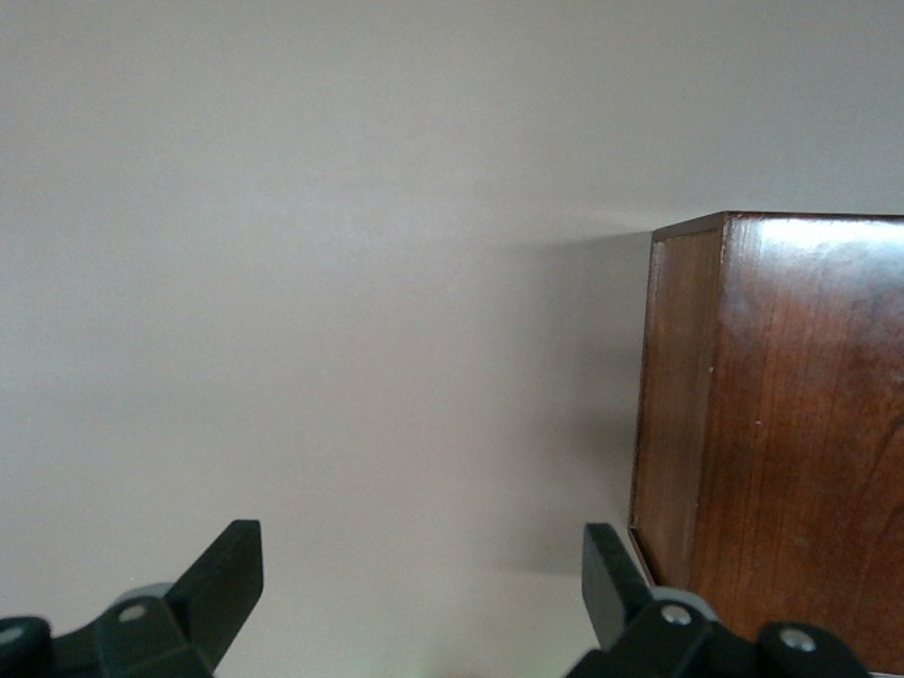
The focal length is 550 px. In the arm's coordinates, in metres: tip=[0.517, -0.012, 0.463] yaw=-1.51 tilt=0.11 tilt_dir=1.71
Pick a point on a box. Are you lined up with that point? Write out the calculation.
Box: at (777, 425)
Going straight down, the gripper lands at: (492, 359)
Error right in the image ≈ 0.219 m
Error up in the image ≈ -0.025 m
Image right, in the arm's axes = (cos(yaw), sin(yaw)) = (cos(-1.51), sin(-1.51)) = (0.061, -0.998)
Image up, in the arm's axes = (-sin(yaw), cos(yaw)) = (0.998, 0.061)
Move = error right × image right + error up × image up = 0.219 × (0.061, -0.998) + (-0.025) × (0.998, 0.061) = (-0.012, -0.220) m
Goal = tip + move = (0.517, -0.012) + (-0.012, -0.220) = (0.505, -0.232) m
Distance to move = √((-0.012)² + (-0.220)²) = 0.220 m
Lined up (within 0.02 m)? 0.220 ≥ 0.02, so no
